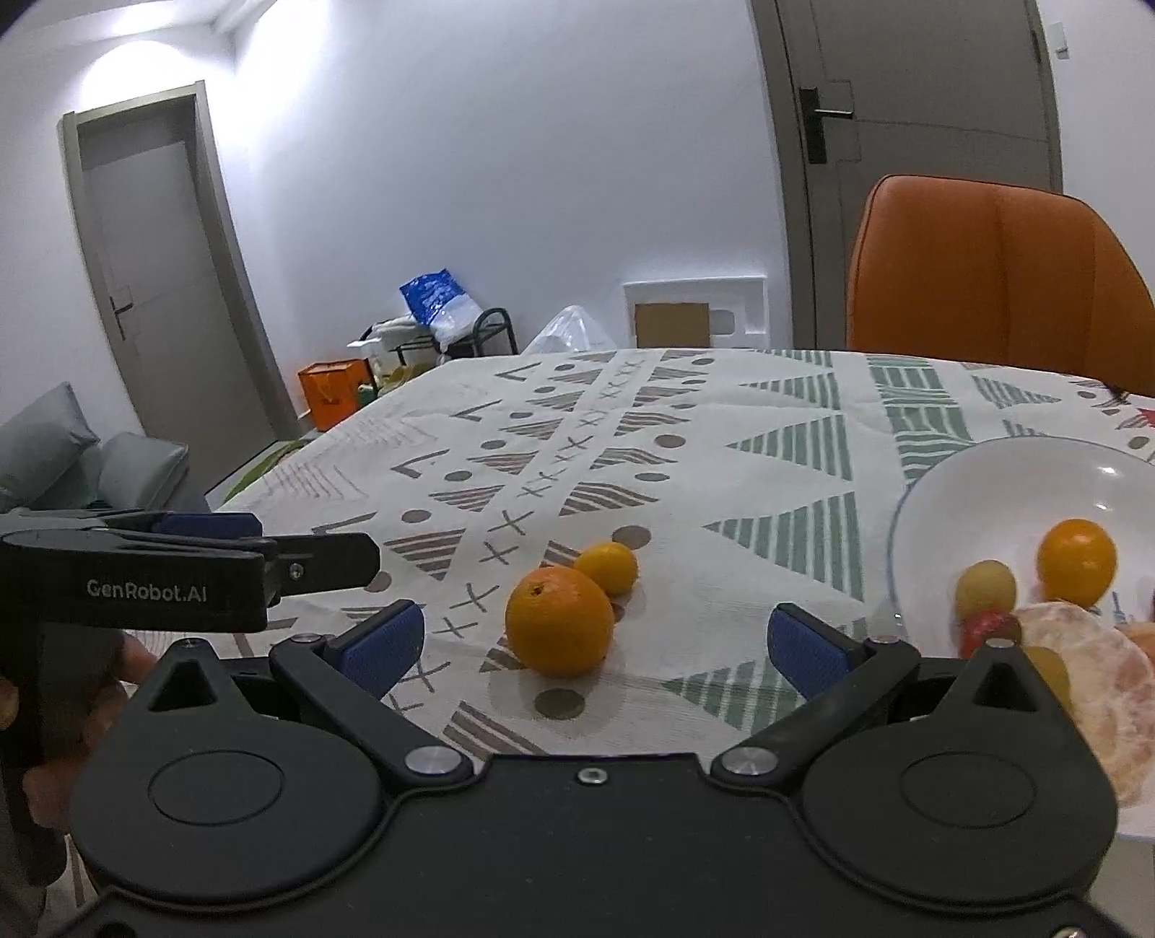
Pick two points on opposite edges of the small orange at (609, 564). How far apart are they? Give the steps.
Physical span ≈ 2.5 cm
Opposite edges: (588, 547), (633, 584)
Span in the image = sqrt((633 - 588)^2 + (584 - 547)^2) = 58 px
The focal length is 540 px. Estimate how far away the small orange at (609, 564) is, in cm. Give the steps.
Depth = focal length * physical span / span in the image = 540 * 2.5 / 58 = 23.3 cm
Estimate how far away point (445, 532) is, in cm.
28.2
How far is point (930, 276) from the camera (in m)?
0.52
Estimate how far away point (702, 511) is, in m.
0.26
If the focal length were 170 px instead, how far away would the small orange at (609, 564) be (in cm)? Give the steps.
Depth = focal length * physical span / span in the image = 170 * 2.5 / 58 = 7.3 cm
